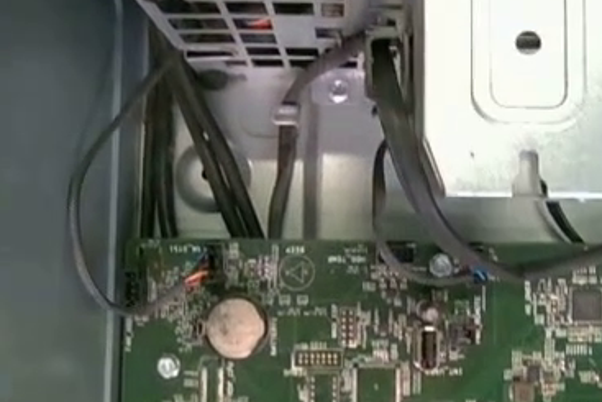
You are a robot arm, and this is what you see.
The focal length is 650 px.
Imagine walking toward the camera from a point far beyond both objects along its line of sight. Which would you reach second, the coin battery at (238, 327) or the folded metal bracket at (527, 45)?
the folded metal bracket

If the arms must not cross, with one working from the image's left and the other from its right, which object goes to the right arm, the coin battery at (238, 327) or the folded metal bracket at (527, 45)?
the folded metal bracket

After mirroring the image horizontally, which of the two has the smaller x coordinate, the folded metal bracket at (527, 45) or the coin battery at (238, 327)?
the folded metal bracket

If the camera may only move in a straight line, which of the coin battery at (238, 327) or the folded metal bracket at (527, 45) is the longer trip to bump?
the coin battery

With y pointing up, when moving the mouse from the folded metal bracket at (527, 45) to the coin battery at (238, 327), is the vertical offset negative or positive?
negative

